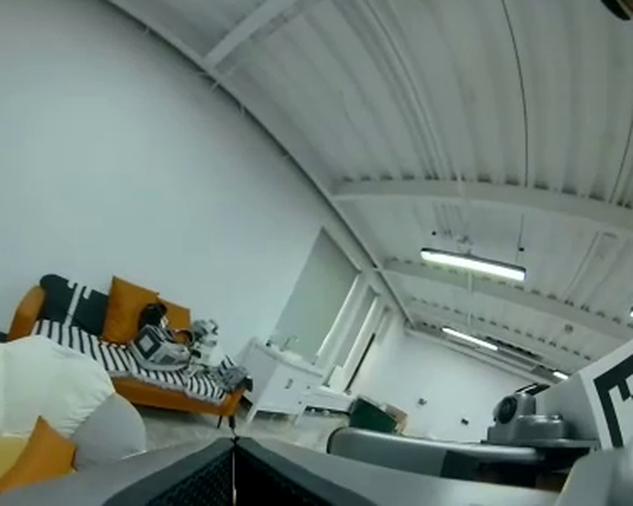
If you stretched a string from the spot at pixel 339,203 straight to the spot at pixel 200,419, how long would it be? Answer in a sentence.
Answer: The spot at pixel 339,203 and the spot at pixel 200,419 are 2.89 m apart.
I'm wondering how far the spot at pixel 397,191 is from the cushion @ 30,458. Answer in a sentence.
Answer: The actual distance between the cushion @ 30,458 and the spot at pixel 397,191 is close to 3.15 m.
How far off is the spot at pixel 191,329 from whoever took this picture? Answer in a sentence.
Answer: From the lens, the spot at pixel 191,329 is about 1.94 m away.
